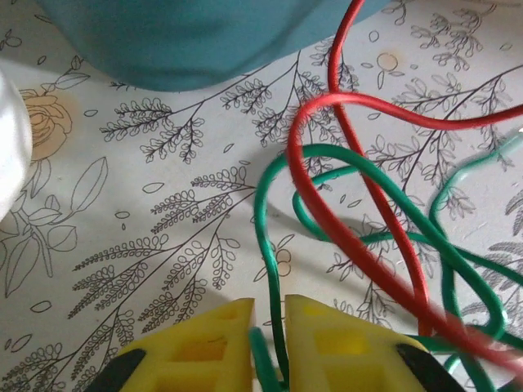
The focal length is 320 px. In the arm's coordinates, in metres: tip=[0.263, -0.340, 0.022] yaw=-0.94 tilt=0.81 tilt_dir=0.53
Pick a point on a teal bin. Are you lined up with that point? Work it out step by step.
Teal bin: at (189, 42)
Spot straight below the gripper: (268, 312)
Gap right in the image ≈ -0.026 m
Gap up in the image ≈ 0.080 m
Image right, in the arm's axes = (cos(yaw), sin(yaw)) = (cos(-0.94), sin(-0.94)) = (0.590, -0.808)
Image up, in the arm's axes = (-sin(yaw), cos(yaw)) = (0.808, 0.590)
Move = gap right × image right + gap up × image up = -0.026 × (0.590, -0.808) + 0.080 × (0.808, 0.590) = (0.049, 0.068) m
Goal = tip + move = (0.263, -0.340) + (0.049, 0.068) = (0.312, -0.272) m
Length of the move = √(0.049² + 0.068²) = 0.084 m
Lined up (within 0.02 m)? 0.084 ≥ 0.02, so no
